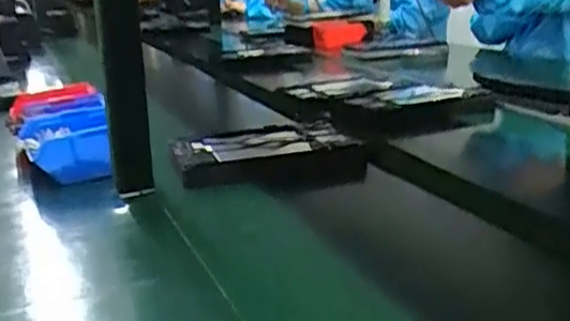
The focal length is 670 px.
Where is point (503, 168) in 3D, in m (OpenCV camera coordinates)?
(0.463, 0.017, 1.440)

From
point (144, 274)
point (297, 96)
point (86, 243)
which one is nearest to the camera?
point (144, 274)

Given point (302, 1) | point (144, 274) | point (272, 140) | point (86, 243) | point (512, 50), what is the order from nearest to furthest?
1. point (144, 274)
2. point (86, 243)
3. point (272, 140)
4. point (512, 50)
5. point (302, 1)

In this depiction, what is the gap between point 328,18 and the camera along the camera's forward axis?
1.91m

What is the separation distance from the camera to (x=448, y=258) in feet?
2.34

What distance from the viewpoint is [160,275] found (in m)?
0.59

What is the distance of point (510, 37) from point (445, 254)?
1.07 m

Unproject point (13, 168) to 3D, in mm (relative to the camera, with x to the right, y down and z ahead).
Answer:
(-378, 11, 923)

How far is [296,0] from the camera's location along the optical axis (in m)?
2.44

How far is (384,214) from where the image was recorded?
31.42 inches

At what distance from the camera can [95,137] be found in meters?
0.83

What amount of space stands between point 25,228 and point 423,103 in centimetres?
67.6

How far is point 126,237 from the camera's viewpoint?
677mm

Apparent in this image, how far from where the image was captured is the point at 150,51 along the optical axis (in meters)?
2.31

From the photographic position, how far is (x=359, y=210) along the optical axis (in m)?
0.84

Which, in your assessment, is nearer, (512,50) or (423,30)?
(512,50)

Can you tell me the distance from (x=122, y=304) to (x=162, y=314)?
42 millimetres

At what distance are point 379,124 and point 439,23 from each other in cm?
113.5

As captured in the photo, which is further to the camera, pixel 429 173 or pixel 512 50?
pixel 512 50

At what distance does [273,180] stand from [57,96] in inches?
15.79

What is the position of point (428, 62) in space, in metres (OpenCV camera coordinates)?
(0.345, -0.237, 1.624)

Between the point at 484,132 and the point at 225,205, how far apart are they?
31.43 inches

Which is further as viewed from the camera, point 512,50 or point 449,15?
point 449,15
